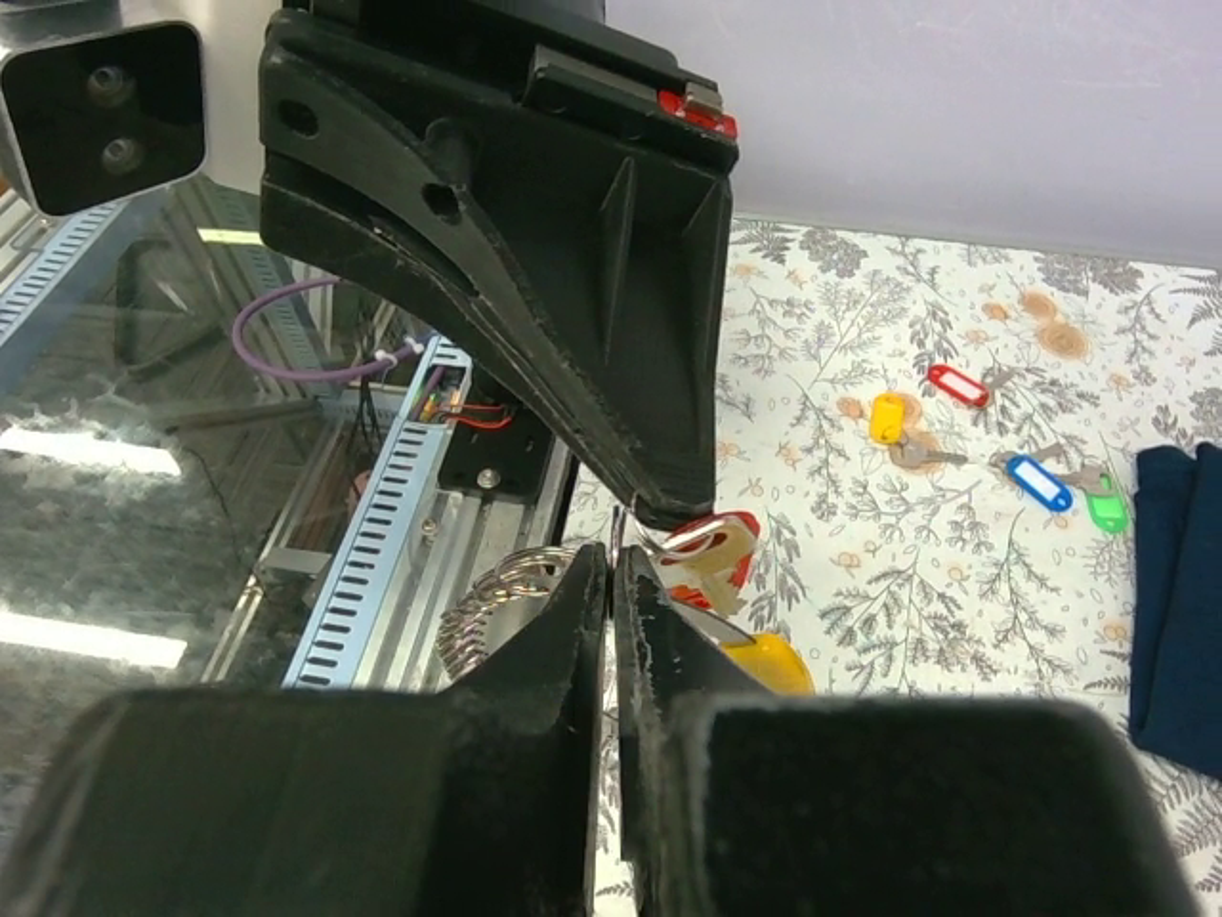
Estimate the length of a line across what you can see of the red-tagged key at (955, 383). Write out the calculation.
Physical span ≈ 4.8 cm
Opposite edges: (929, 368), (987, 402)
Span in the image = √((987 - 929)² + (402 - 368)²) = 67 px
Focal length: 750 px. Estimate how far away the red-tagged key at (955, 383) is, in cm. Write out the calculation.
Depth = focal length · physical span / span in the image = 750 · 4.8 / 67 = 53.7 cm
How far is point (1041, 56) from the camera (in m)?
0.594
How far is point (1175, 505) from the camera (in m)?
0.483
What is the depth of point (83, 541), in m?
0.485
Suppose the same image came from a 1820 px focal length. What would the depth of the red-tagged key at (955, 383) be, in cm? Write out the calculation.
Depth = focal length · physical span / span in the image = 1820 · 4.8 / 67 = 130.4 cm
